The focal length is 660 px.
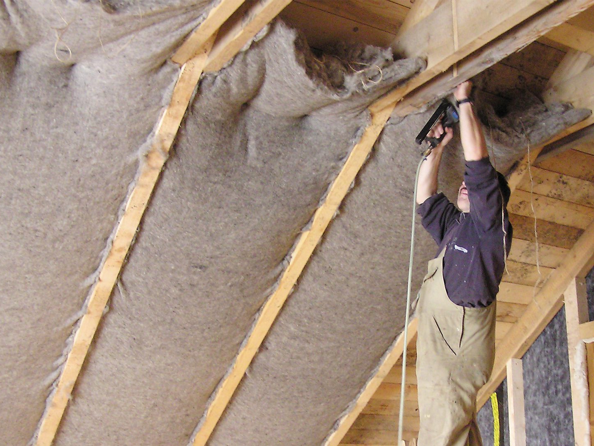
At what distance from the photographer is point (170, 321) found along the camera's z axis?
2.54 meters

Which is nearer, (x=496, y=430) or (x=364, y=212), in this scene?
(x=364, y=212)

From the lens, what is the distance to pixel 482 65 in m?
1.90

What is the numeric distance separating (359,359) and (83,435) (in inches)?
48.9

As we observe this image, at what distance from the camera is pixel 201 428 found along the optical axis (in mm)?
3007

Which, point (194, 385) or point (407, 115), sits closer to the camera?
point (407, 115)

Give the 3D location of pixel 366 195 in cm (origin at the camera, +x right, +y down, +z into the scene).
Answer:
(26, -10, 240)

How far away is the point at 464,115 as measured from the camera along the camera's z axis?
2.03 m

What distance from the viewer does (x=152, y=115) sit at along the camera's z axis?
2030 millimetres

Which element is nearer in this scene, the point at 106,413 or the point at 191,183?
the point at 191,183

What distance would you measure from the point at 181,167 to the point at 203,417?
1.35 meters

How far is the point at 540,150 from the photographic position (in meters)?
2.55

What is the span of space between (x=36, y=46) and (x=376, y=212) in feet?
4.14

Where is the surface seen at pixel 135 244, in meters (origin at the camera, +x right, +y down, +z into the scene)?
(-0.57, 0.07, 2.32)

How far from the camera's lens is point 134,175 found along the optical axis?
2.16 m

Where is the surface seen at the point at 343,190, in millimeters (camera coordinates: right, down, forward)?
(169, -115, 2357)

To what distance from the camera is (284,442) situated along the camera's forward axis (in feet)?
10.3

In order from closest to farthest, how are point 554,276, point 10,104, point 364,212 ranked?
point 10,104 → point 364,212 → point 554,276

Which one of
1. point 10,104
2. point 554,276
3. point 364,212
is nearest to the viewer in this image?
point 10,104

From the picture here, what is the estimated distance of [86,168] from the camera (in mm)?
2084

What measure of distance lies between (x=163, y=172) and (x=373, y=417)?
2.02 meters

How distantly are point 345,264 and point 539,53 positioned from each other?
106cm

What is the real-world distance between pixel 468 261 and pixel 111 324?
135 centimetres
